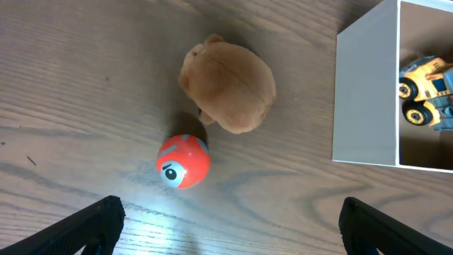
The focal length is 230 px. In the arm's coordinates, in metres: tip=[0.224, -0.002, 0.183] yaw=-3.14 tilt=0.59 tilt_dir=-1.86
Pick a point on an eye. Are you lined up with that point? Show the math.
Eye: pixel (171, 173)
Where the gripper would land: (200, 175)
Offset right in the picture ≈ -0.028 m
Offset up in the picture ≈ 0.001 m
Picture right, in the arm's axes = (cos(yaw), sin(yaw)) = (cos(-3.14), sin(-3.14)) = (-1.000, -0.002)
Picture up, in the arm's axes = (-sin(yaw), cos(yaw)) = (0.002, -1.000)
Move = offset right * picture right + offset up * picture up = -0.028 * (-1.000, -0.002) + 0.001 * (0.002, -1.000) = (0.028, -0.001) m
New position = tip + move = (0.224, -0.002) + (0.028, -0.001) = (0.252, -0.003) m
Length of the move = sqrt(0.028^2 + (-0.001)^2) = 0.028 m
Lined up (within 0.02 m)? 0.028 >= 0.02, so no
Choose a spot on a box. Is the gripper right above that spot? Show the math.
Box: pixel (364, 92)
Where the gripper would land: (200, 175)
Offset right in the picture ≈ 0.191 m
Offset up in the picture ≈ 0.096 m
Picture right, in the arm's axes = (cos(yaw), sin(yaw)) = (cos(-3.14), sin(-3.14)) = (-1.000, -0.002)
Picture up, in the arm's axes = (-sin(yaw), cos(yaw)) = (0.002, -1.000)
Move = offset right * picture right + offset up * picture up = 0.191 * (-1.000, -0.002) + 0.096 * (0.002, -1.000) = (-0.191, -0.096) m
New position = tip + move = (0.224, -0.002) + (-0.191, -0.096) = (0.033, -0.098) m
Length of the move = sqrt((-0.191)^2 + (-0.096)^2) = 0.214 m
Lined up (within 0.02 m)? 0.214 >= 0.02, so no
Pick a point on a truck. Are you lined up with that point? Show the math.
Truck: pixel (425, 92)
Where the gripper would land: (200, 175)
Offset right in the picture ≈ 0.295 m
Offset up in the picture ≈ 0.106 m
Picture right, in the arm's axes = (cos(yaw), sin(yaw)) = (cos(-3.14), sin(-3.14)) = (-1.000, -0.002)
Picture up, in the arm's axes = (-sin(yaw), cos(yaw)) = (0.002, -1.000)
Move = offset right * picture right + offset up * picture up = 0.295 * (-1.000, -0.002) + 0.106 * (0.002, -1.000) = (-0.295, -0.107) m
New position = tip + move = (0.224, -0.002) + (-0.295, -0.107) = (-0.071, -0.109) m
Length of the move = sqrt((-0.295)^2 + (-0.107)^2) = 0.314 m
Lined up (within 0.02 m)? 0.314 >= 0.02, so no
